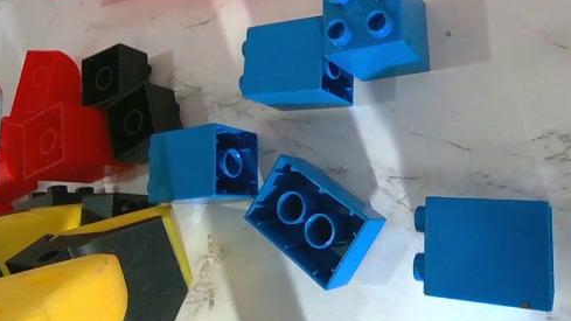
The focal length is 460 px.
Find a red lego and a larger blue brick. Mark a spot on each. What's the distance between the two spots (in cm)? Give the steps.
Red lego: at (50, 75), depth ≈ 26.9 cm
Larger blue brick: at (315, 221), depth ≈ 18.2 cm
Offset across the image ≈ 17.4 cm
Depth offset = 26.9 - 18.2 = 8.7 cm
Total distance = √(offset across the image² + depth offset²) = √(17.4² + 8.7²) = 19.5 cm
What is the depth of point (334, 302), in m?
0.19
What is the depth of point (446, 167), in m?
0.18
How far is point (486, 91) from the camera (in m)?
0.18
